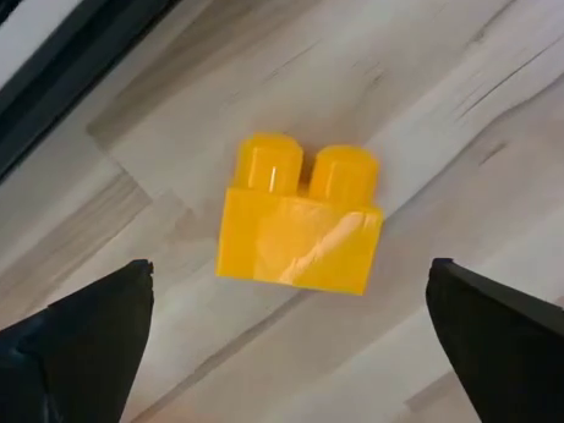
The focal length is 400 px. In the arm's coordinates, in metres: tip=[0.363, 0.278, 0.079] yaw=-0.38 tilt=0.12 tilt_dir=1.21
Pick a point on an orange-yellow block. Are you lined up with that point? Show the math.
Orange-yellow block: pixel (300, 231)
Spot straight below the gripper: (283, 225)
Error right in the image ≈ 0.007 m
Error up in the image ≈ -0.002 m
Image right, in the arm's axes = (cos(yaw), sin(yaw)) = (cos(-0.38), sin(-0.38)) = (0.929, -0.371)
Image up, in the arm's axes = (-sin(yaw), cos(yaw)) = (0.371, 0.929)
Move = error right * image right + error up * image up = 0.007 * (0.929, -0.371) + (-0.002) * (0.371, 0.929) = (0.006, -0.004) m
Target = tip + move = (0.363, 0.278) + (0.006, -0.004) = (0.369, 0.274) m
Length of the move = sqrt(0.006^2 + (-0.004)^2) = 0.007 m
Lined up (within 0.02 m)? 0.007 < 0.02, so yes
